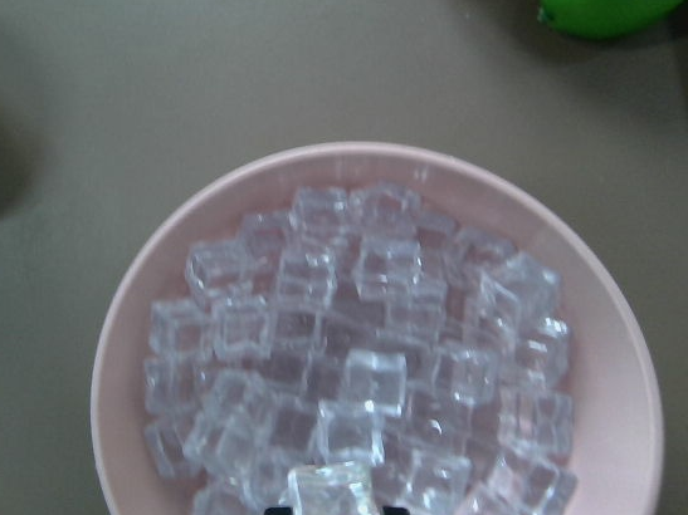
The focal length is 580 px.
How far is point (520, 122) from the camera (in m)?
0.290
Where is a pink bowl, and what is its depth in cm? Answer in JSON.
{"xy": [616, 461], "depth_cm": 21.4}
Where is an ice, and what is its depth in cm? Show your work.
Location: (374, 382)
Opposite edges: (343, 378), (406, 386)
Span in the image = √((406 − 343)² + (386 − 378)²) = 64 px
Physical span ≈ 2.6 cm
Distance = focal length × physical span ÷ span in the image = 580 × 2.6 ÷ 64 = 23.6 cm
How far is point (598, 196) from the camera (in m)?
0.280
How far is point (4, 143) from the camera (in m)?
0.358
